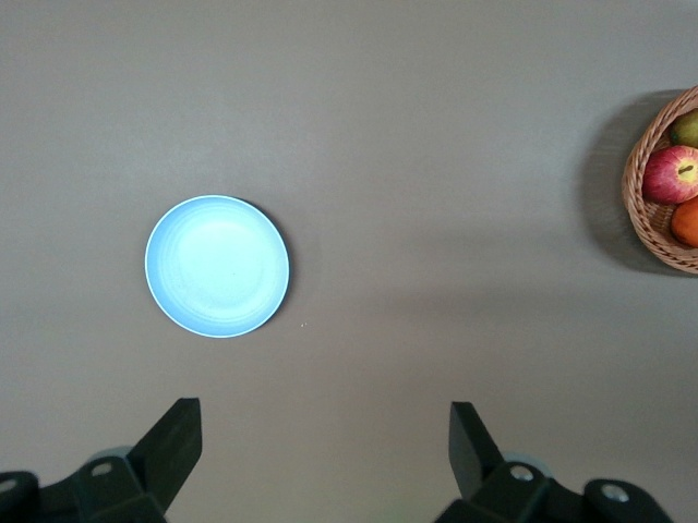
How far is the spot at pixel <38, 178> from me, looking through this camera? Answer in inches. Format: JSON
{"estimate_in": 22.9}
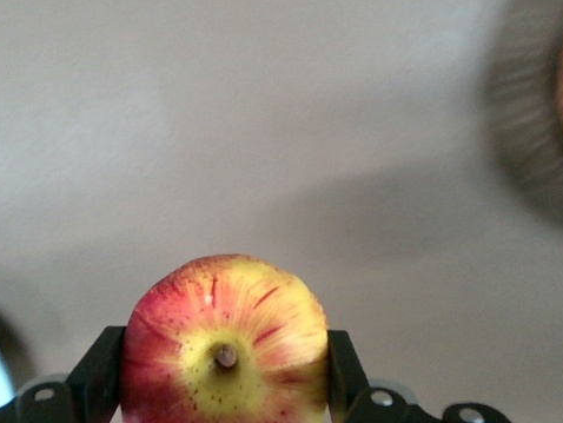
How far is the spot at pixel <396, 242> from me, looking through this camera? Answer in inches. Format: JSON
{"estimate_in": 14.5}
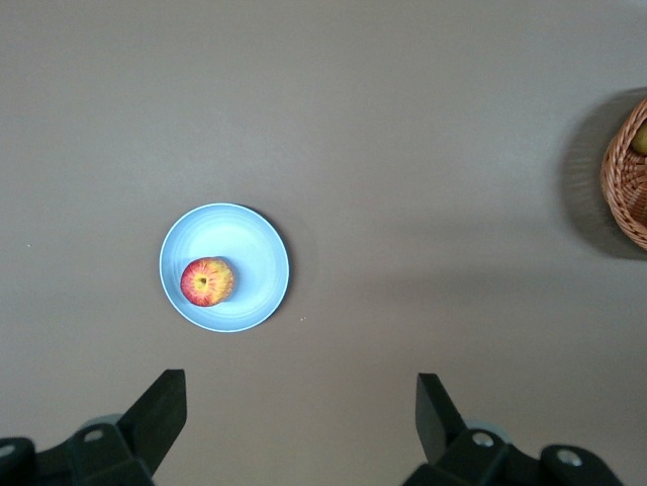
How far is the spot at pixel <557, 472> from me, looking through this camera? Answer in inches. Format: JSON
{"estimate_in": 3.6}
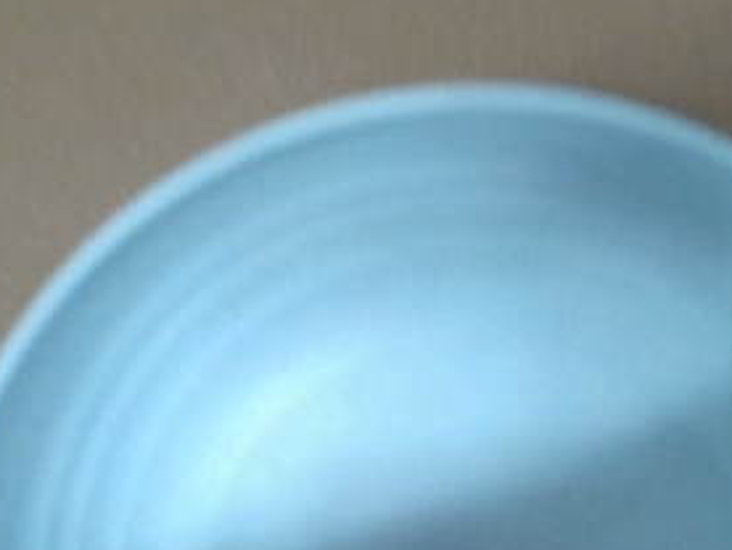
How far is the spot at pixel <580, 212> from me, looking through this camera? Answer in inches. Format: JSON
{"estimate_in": 7.4}
